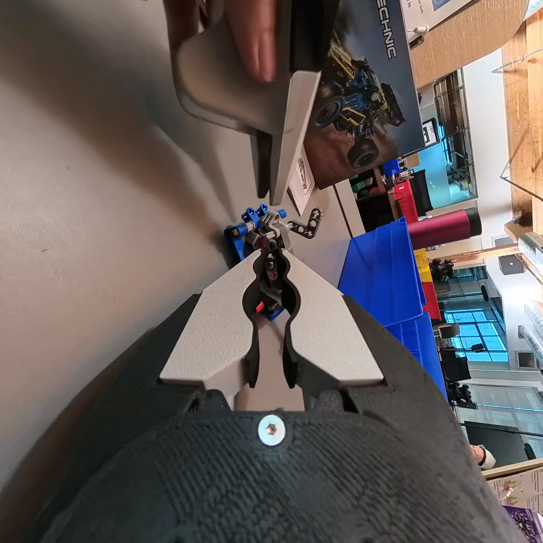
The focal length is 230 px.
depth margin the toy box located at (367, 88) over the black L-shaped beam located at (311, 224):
4 in.
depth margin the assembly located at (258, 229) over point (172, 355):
4 in.
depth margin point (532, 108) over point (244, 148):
160 in.
